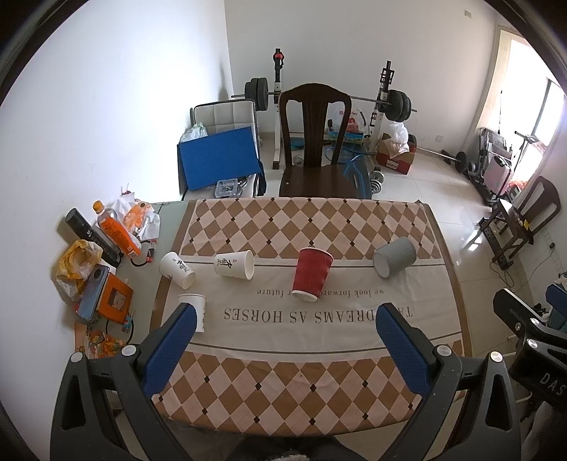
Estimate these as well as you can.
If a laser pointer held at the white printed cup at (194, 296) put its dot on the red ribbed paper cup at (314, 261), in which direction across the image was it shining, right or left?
right

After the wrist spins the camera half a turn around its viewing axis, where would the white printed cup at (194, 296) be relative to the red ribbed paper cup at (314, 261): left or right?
right

